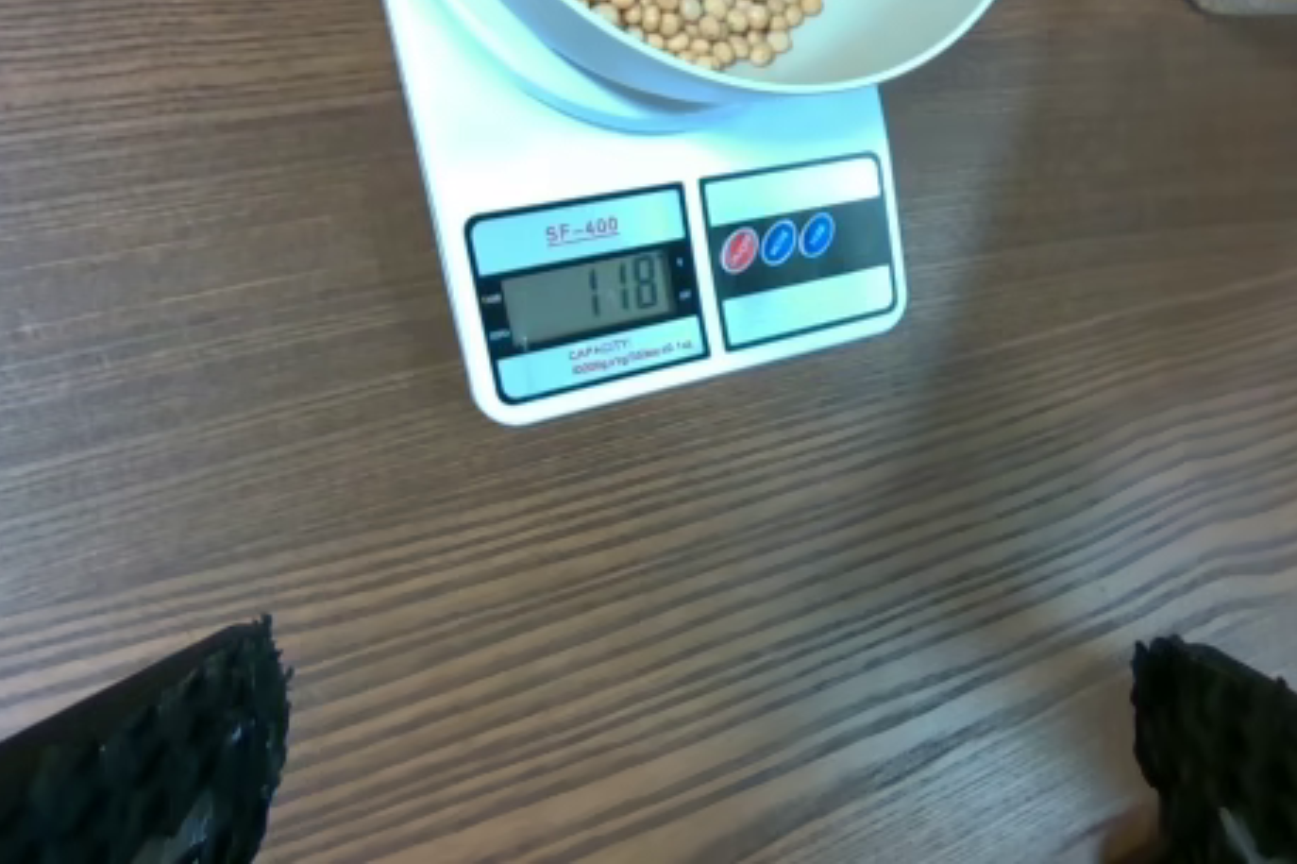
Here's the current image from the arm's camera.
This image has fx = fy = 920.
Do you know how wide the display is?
It measures about 0.8 in.

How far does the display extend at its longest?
About 2.0 in.

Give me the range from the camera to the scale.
I'd estimate 11.1 in.

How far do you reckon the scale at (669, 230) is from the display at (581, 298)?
1.4 in or so.

